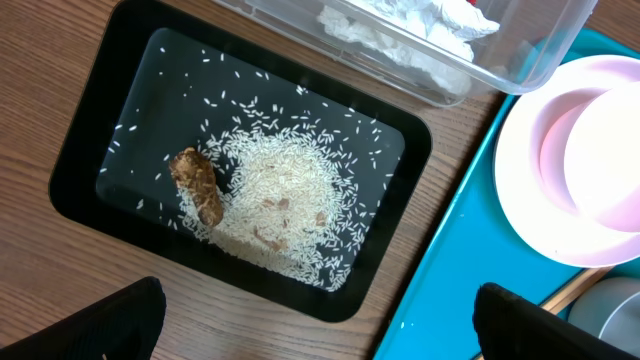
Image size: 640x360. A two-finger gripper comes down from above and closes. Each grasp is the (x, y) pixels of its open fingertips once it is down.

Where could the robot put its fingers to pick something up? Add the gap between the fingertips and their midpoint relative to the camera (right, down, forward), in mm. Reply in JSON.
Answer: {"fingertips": [[185, 203], [228, 164]], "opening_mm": 53, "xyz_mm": [-101, 3, 287]}

